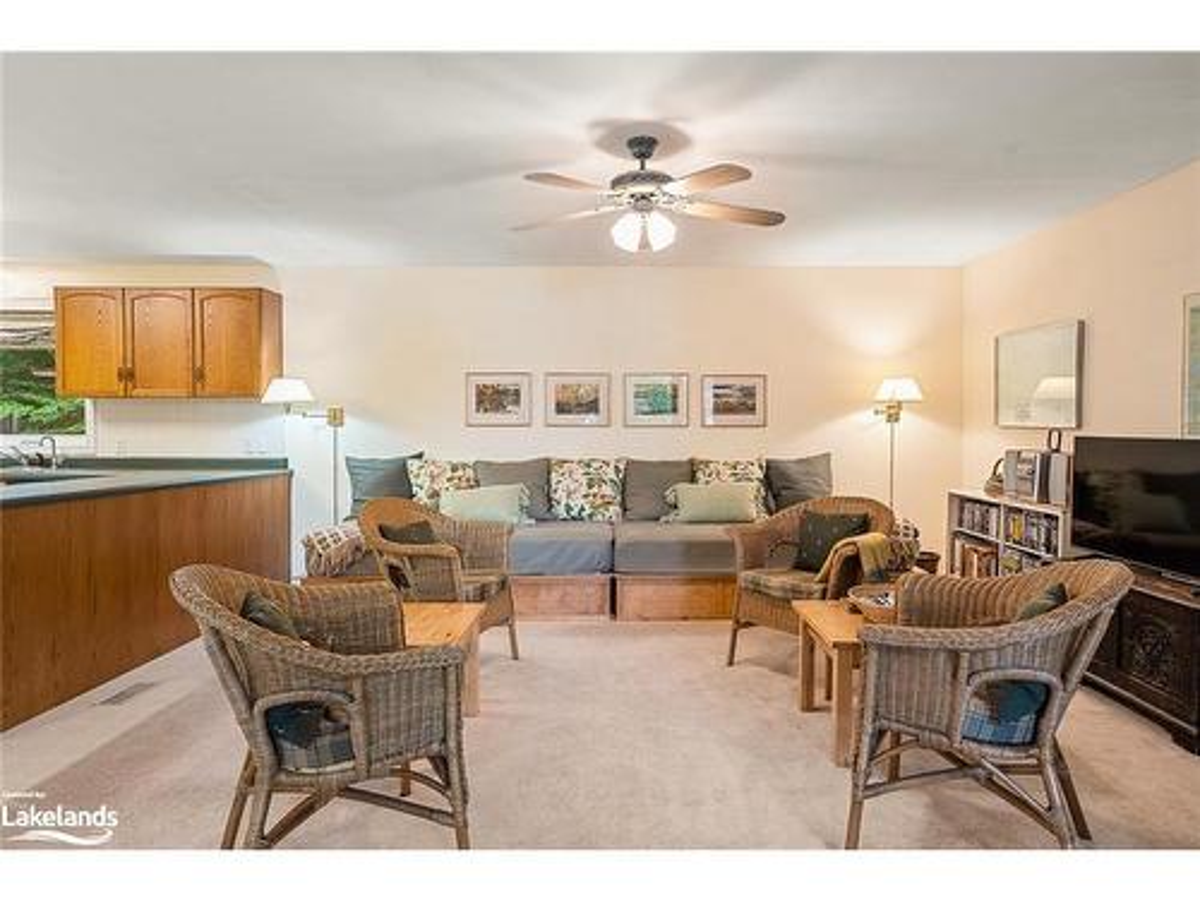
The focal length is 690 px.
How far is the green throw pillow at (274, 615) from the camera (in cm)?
192.2
